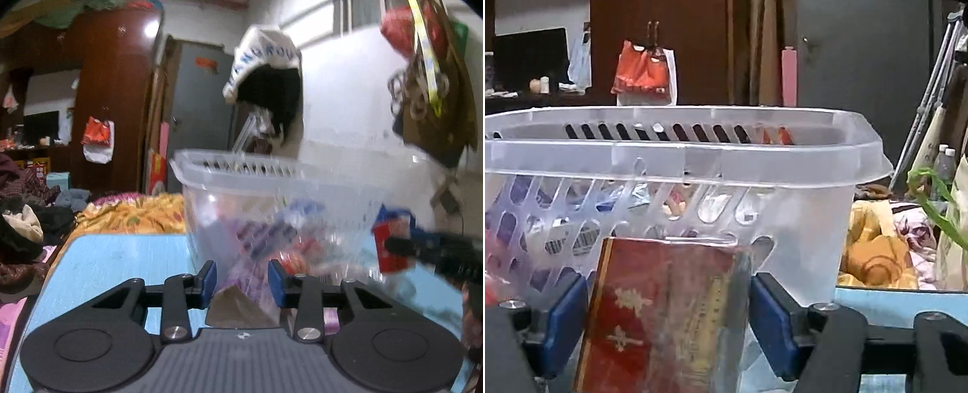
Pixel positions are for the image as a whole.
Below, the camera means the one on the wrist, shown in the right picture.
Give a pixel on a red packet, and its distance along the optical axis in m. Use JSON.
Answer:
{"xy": [665, 331], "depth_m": 0.126}

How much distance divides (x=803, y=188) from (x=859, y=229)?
0.941m

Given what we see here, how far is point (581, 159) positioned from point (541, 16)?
131.12 inches

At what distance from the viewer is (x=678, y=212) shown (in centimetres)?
21.7

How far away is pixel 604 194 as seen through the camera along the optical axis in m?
0.219

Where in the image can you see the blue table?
(940,302)

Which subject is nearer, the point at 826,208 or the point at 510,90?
the point at 826,208

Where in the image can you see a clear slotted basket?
[635,148]

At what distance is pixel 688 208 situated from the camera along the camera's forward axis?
0.705 feet

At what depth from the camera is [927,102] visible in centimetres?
177.5

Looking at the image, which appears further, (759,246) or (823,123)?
(823,123)

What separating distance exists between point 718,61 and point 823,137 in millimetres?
2195

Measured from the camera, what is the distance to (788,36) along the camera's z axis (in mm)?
2726

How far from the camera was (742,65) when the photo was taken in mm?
2612

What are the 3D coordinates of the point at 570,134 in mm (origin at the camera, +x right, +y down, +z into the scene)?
(-134, -53, 406)

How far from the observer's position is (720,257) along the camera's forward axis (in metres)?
0.132

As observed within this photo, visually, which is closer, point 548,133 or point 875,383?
point 875,383

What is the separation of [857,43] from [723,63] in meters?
0.790

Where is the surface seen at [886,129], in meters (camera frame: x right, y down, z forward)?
(0.912, -0.368, 2.669)

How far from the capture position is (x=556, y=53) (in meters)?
2.915
